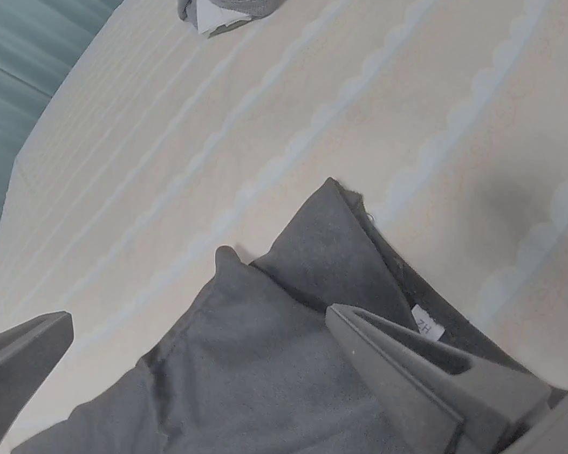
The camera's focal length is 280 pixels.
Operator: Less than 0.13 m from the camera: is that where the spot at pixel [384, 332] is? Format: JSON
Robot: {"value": true}
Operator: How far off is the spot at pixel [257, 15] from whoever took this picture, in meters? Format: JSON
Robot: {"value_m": 0.256}
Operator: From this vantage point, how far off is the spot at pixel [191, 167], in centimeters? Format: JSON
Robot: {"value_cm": 25.6}
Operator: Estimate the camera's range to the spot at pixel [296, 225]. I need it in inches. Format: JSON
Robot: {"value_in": 6.7}
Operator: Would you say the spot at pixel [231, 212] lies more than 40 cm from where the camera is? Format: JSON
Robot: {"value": false}
